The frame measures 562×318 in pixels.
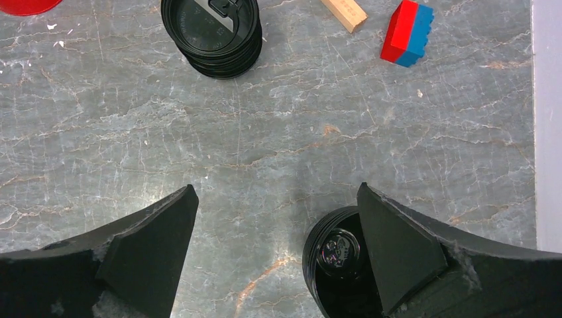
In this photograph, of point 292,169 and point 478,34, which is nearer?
point 292,169

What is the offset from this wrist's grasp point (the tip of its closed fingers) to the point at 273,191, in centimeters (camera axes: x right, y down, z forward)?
(-0.5, 1.9, 17.5)

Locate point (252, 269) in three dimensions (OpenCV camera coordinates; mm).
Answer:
(-29, 119, 311)

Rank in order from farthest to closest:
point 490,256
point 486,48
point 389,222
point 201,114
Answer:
point 486,48
point 201,114
point 389,222
point 490,256

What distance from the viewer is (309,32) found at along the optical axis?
356 millimetres

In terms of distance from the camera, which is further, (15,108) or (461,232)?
(15,108)

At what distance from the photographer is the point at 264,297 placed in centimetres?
30.8

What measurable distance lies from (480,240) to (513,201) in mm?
346

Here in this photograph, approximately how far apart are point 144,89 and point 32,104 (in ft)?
0.409

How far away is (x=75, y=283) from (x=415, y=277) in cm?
9.0

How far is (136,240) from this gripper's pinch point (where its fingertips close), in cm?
7.6

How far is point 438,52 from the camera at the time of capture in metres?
0.364

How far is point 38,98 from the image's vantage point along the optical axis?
32.4 centimetres

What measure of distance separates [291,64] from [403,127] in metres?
0.157

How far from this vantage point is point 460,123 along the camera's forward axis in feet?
1.154

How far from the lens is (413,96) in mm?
353

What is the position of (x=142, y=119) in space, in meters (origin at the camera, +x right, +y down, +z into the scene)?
(-0.157, -0.046, 0.328)

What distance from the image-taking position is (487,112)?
0.356 m

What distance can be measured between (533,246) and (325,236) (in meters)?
0.305

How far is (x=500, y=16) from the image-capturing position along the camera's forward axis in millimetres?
378

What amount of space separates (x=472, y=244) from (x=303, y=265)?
0.209 metres

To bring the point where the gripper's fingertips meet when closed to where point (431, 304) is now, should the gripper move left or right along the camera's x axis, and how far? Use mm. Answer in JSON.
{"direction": "right", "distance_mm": 44}

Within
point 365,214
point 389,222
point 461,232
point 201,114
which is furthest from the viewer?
point 201,114

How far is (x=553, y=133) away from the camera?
35.7 centimetres

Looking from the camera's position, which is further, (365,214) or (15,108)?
(15,108)

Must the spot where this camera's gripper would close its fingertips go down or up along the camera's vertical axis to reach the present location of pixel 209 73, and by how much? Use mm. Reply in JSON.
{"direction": "up", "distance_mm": 111}

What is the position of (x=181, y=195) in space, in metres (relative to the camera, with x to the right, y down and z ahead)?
(-0.044, 0.016, 0.128)
